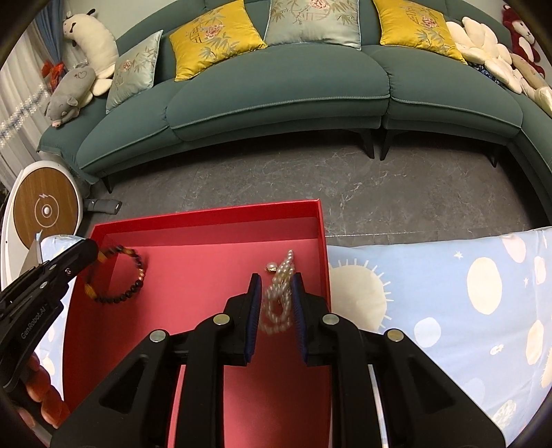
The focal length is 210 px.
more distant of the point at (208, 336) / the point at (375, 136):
The point at (375, 136)
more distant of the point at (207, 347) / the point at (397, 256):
The point at (397, 256)
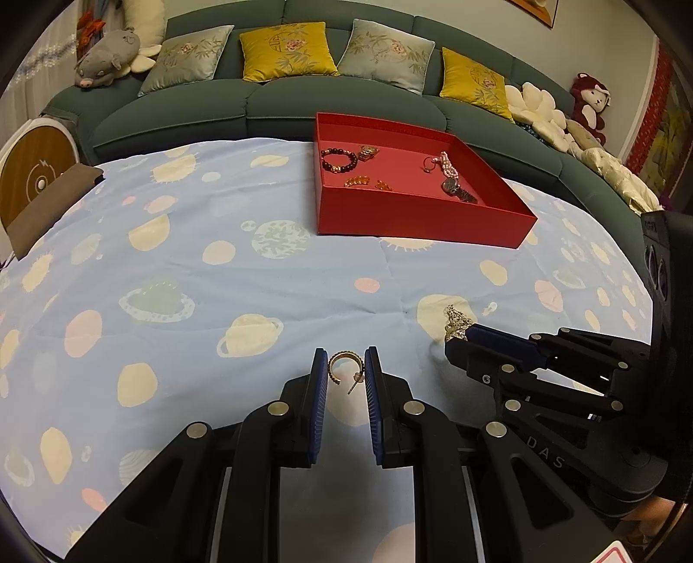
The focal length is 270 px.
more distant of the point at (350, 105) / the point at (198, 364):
The point at (350, 105)
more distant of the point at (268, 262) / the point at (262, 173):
The point at (262, 173)
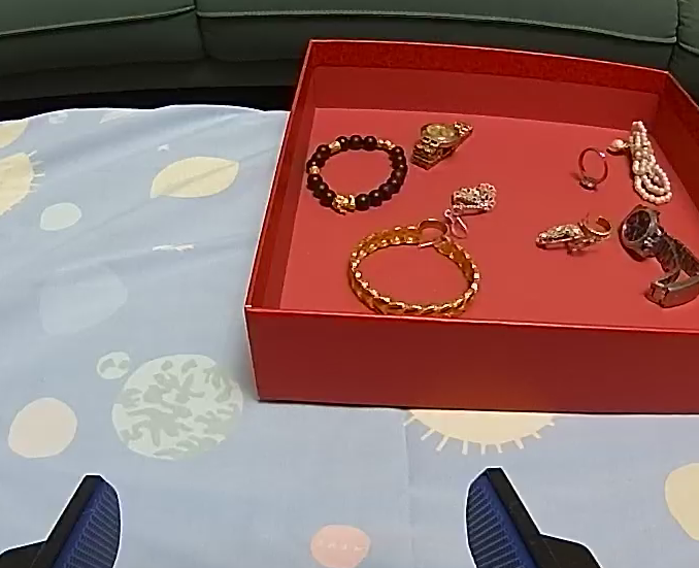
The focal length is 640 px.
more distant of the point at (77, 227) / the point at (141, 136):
The point at (141, 136)
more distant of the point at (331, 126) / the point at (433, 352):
The point at (331, 126)
